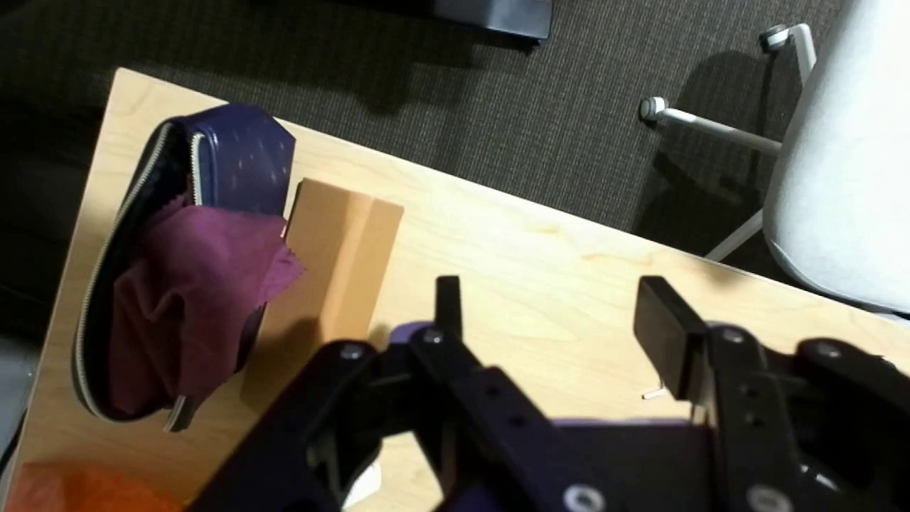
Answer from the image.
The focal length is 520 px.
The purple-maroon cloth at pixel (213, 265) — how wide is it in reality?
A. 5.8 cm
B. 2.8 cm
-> A
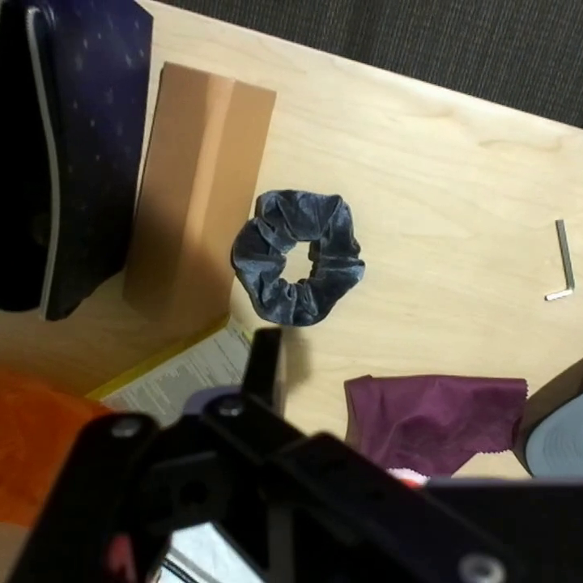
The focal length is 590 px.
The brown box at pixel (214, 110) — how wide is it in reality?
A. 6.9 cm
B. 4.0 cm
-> A
